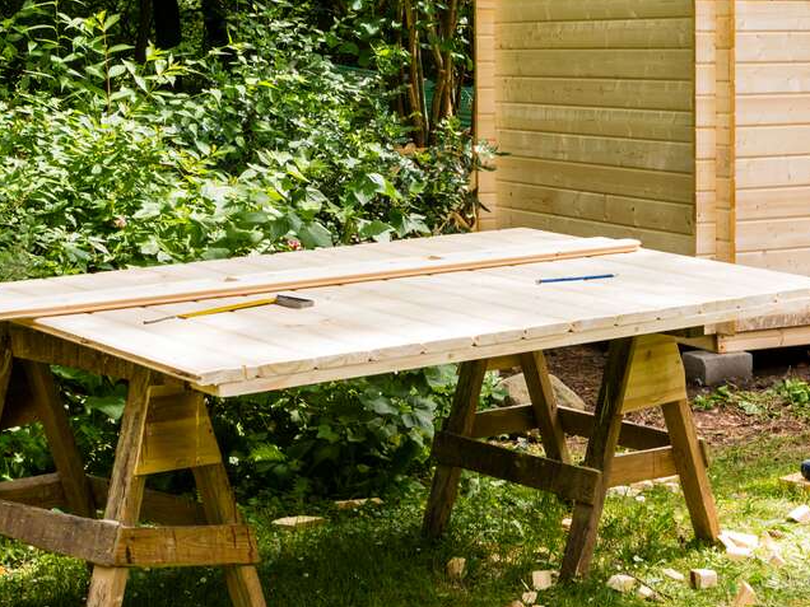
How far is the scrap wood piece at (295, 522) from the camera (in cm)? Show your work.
Opposite edges: (271, 524), (324, 520)
Actual size ~ 19.3 cm
Size in the image = sqrt((324 - 271)**2 + (524 - 520)**2) = 53 px
Focal length ~ 1430 px
Distance from the camera = focal length * actual size / size in the image = 1430 * 19.3 / 53 = 520.7 cm
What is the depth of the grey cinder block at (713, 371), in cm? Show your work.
Opposite edges: (684, 368), (752, 368)
Actual size ~ 37.3 cm
Size in the image = 752 - 684 = 68 px
Distance from the camera = focal length * actual size / size in the image = 1430 * 37.3 / 68 = 784.4 cm
